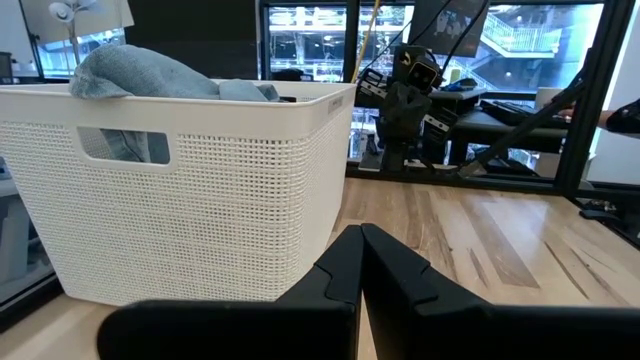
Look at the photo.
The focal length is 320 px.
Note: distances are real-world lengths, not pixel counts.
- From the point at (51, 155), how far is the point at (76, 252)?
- 0.112 m
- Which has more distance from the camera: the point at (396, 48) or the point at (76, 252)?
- The point at (396, 48)
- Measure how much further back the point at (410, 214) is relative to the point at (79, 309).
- 0.232 m
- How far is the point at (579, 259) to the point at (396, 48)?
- 0.452 m
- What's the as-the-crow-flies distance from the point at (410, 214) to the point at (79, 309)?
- 0.486 m
